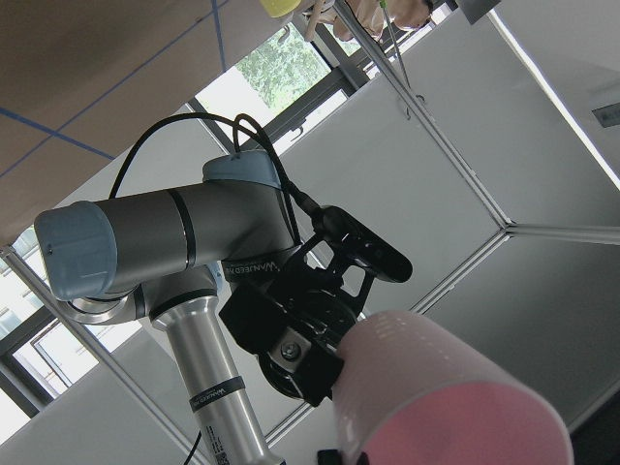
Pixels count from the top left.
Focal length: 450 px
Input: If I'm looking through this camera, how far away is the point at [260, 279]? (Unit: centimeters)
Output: 46.1cm
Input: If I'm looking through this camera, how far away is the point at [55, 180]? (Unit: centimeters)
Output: 106.9cm
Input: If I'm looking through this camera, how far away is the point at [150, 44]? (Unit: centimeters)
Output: 82.5cm
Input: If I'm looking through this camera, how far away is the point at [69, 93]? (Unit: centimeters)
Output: 77.3cm
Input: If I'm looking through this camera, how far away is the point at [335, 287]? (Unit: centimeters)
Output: 39.9cm
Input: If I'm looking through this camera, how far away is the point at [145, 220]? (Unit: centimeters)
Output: 41.2cm
